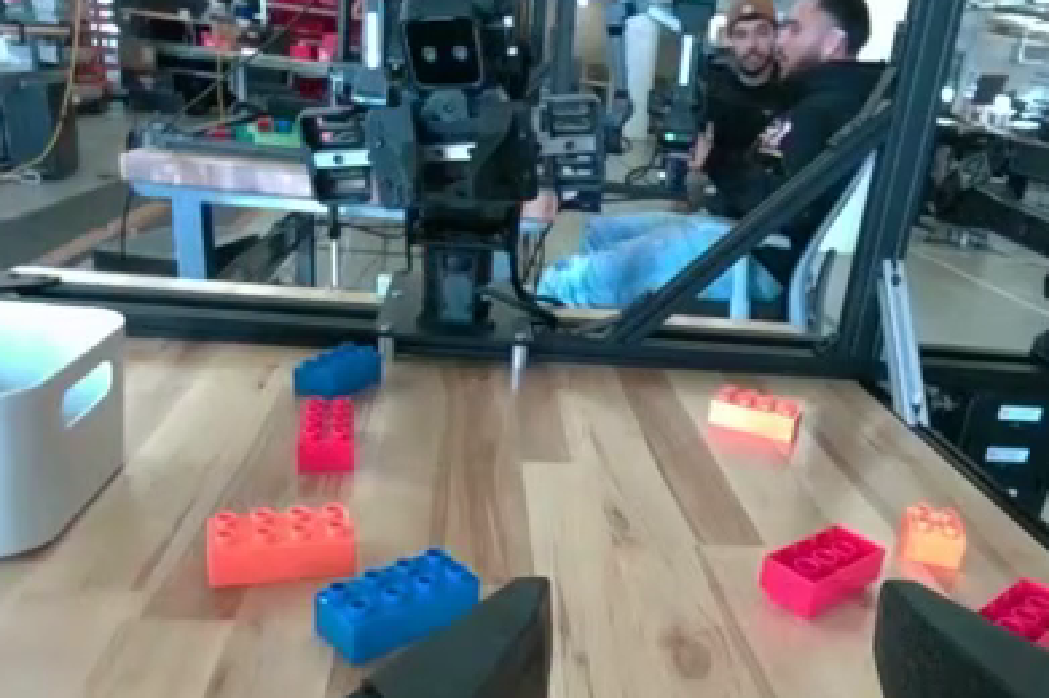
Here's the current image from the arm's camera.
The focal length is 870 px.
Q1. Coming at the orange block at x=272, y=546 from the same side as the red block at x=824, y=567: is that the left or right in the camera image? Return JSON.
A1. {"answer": "right"}

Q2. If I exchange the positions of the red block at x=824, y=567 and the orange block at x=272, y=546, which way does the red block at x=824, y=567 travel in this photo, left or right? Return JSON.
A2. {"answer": "left"}

